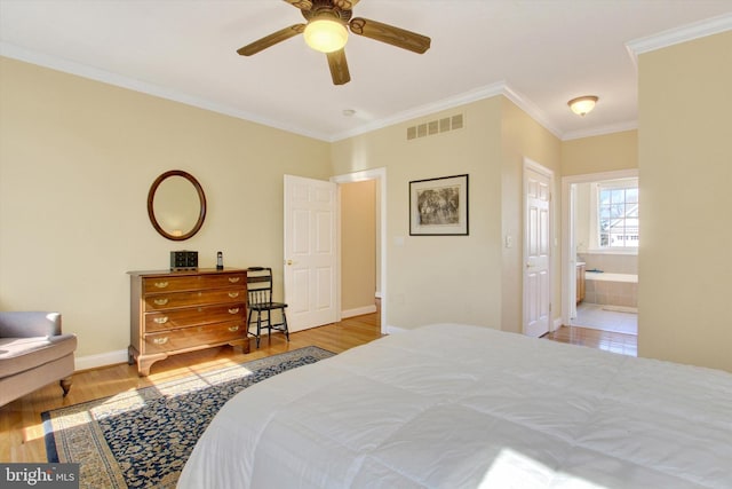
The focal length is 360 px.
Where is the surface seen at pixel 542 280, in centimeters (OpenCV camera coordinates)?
(230, 46, 464)

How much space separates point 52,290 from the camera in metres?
3.13

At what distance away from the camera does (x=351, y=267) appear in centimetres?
584

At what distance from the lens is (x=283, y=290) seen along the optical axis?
479 centimetres

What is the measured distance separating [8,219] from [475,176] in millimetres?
4236

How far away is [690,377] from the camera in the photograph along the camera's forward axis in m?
1.41

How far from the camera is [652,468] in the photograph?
2.71ft

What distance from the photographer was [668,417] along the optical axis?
3.53ft

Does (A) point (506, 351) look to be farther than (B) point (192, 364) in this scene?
No

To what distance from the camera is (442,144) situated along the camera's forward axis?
13.4 ft

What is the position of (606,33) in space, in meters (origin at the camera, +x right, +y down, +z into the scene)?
(1.83, -1.60, 2.71)

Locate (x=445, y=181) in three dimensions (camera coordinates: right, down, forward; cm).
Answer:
(90, -71, 405)

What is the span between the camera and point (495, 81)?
11.6 feet

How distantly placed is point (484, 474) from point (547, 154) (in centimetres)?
473

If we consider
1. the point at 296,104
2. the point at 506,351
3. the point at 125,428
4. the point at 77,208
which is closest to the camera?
the point at 506,351

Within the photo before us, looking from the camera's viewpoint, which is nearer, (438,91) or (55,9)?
(55,9)

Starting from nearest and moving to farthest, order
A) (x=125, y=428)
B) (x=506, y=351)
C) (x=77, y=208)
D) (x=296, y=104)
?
(x=506, y=351) → (x=125, y=428) → (x=77, y=208) → (x=296, y=104)

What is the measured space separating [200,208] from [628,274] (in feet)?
25.5

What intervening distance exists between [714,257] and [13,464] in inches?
173

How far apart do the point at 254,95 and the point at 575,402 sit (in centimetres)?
395

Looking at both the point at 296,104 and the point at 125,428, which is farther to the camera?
the point at 296,104

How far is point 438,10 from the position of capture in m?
2.45

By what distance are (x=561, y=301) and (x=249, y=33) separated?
5.11 meters
